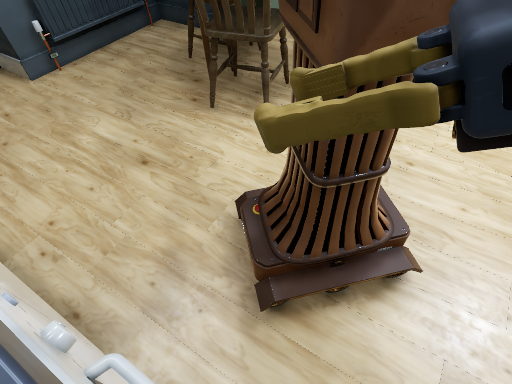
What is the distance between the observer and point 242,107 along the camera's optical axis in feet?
6.089

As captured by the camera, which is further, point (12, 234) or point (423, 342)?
point (12, 234)

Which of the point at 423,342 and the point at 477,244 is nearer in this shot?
the point at 423,342

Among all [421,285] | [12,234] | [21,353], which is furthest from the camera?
[12,234]

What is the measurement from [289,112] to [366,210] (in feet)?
2.473

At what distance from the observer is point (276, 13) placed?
5.456 feet

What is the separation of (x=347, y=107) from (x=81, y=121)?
2021 mm

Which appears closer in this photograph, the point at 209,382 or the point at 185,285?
the point at 209,382

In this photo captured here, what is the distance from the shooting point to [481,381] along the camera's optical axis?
0.885 m

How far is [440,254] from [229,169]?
3.153 feet

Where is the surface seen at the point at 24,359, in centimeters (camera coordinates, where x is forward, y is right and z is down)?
(14.0, -10.6, 7.7)

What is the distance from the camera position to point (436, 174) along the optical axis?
1433 millimetres

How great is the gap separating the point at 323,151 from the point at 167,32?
8.333 ft

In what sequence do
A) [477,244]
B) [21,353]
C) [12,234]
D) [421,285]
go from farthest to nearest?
[12,234]
[477,244]
[421,285]
[21,353]

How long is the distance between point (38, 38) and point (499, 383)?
298.7 cm

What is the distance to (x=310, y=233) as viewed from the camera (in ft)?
2.889

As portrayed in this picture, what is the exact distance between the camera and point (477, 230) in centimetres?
122.3

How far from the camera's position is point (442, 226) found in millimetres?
1241

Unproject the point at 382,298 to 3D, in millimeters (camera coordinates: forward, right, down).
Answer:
(1055, 436, 367)

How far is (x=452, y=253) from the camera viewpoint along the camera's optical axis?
1.159 metres

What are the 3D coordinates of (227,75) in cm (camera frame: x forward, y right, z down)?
(212.2, -19.7, -80.7)

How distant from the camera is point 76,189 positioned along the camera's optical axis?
1449 millimetres

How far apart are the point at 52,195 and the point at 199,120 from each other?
835 millimetres
